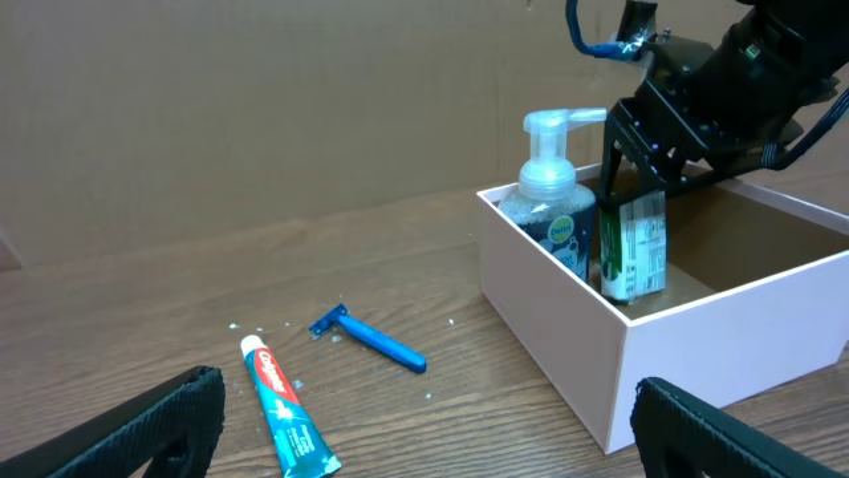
1. In the left-right direction, how far is the blue razor from the fingers? A rough figure will do.
left: 4 cm
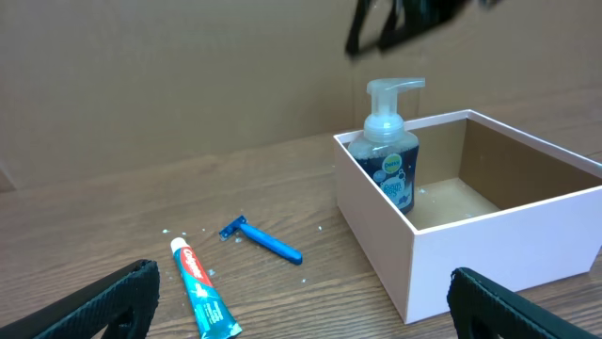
2. In the left-right direction, how far is the toothpaste tube from the fingers? A rough figure will do.
left: 7 cm
